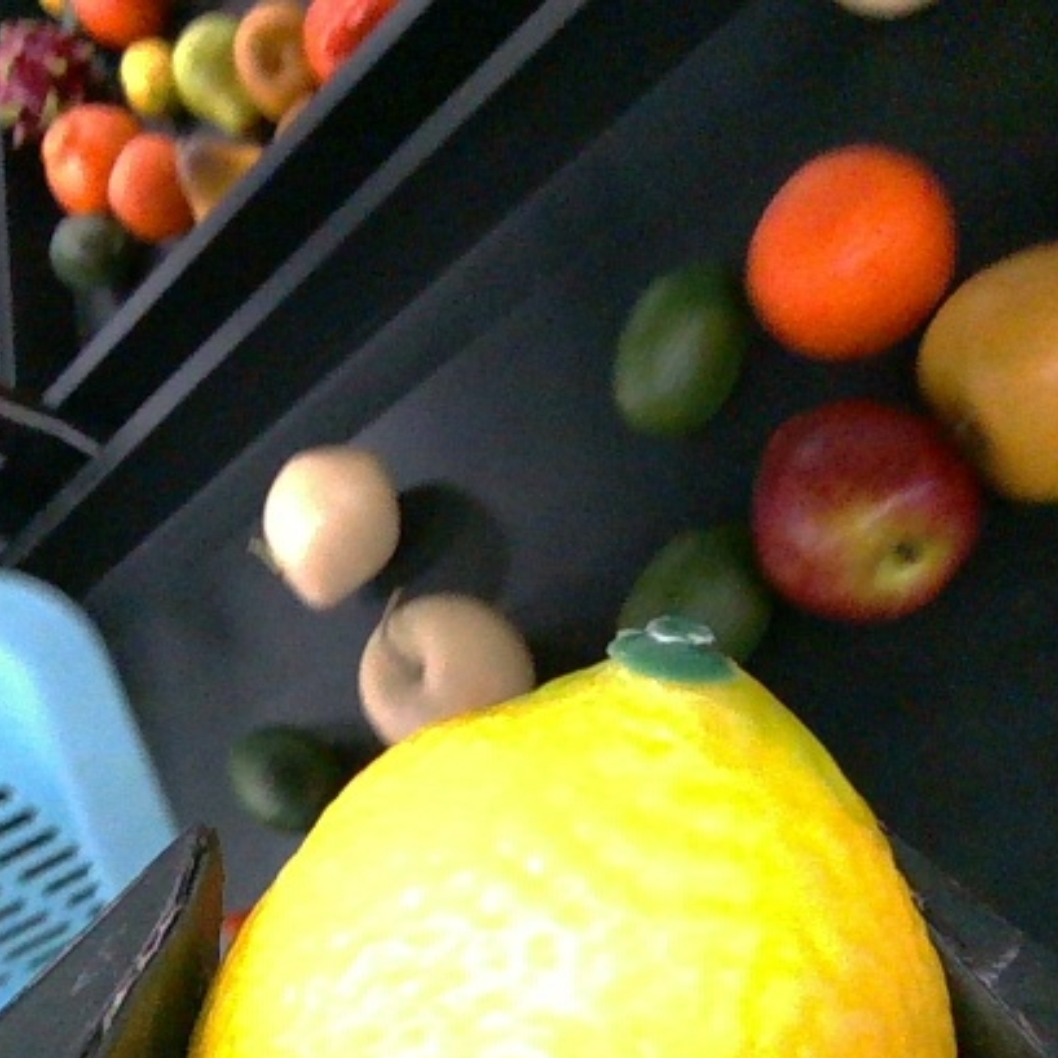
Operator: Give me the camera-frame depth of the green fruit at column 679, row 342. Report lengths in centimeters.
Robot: 45.6 centimeters.
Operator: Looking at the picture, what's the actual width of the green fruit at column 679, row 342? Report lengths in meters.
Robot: 0.058 meters.
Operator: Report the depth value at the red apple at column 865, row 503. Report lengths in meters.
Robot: 0.366 meters.
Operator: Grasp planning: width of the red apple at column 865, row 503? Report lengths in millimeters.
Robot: 79 millimeters.
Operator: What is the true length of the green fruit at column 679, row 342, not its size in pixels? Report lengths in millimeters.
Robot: 83 millimeters.
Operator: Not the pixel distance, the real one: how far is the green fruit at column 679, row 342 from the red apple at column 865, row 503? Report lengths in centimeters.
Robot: 13.1 centimeters.
